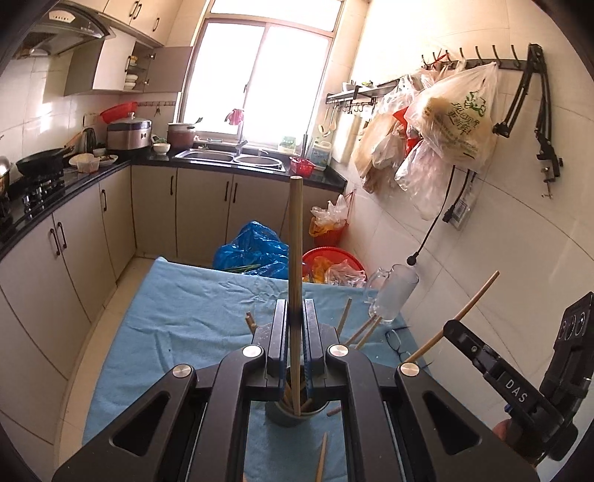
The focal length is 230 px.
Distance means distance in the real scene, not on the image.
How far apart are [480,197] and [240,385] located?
0.71m

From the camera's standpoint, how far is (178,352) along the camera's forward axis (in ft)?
1.15

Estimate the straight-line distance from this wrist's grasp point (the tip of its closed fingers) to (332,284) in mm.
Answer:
860

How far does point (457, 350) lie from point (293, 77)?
2.06m

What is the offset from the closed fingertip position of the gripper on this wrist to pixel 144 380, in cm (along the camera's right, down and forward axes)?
(-25.7, 19.2, 14.5)

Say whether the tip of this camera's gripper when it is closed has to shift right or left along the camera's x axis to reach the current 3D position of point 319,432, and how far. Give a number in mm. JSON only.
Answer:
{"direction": "right", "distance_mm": 40}

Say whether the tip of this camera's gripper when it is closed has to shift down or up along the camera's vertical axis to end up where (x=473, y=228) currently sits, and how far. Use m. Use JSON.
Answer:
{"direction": "up", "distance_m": 0.089}

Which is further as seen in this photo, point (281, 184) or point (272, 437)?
point (281, 184)

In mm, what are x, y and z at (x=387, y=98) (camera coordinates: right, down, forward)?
(349, -564, 682)

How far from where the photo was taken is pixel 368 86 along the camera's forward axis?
0.93 m

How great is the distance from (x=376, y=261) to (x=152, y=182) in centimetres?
139.9

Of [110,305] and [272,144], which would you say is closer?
[110,305]

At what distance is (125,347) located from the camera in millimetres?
308

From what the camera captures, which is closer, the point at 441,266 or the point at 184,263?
the point at 441,266

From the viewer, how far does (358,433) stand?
0.141ft

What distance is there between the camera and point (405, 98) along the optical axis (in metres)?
0.62

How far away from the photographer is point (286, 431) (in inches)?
11.05

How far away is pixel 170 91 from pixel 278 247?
1642 millimetres

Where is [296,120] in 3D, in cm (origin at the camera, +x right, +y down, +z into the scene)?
(1.1, -106.7, 171.7)

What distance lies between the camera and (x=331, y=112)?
61.32 inches

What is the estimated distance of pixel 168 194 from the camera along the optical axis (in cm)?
129.0

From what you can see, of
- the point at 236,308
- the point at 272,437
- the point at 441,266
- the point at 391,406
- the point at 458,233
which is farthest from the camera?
the point at 441,266

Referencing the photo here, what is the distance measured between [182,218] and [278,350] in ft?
5.01

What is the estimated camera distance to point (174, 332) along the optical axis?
0.38 metres

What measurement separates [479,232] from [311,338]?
2.121 feet

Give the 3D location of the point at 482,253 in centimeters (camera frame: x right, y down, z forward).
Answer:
(50.9, 1.7, 46.9)

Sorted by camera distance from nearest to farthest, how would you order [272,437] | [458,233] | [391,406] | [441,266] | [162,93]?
1. [391,406]
2. [272,437]
3. [458,233]
4. [441,266]
5. [162,93]
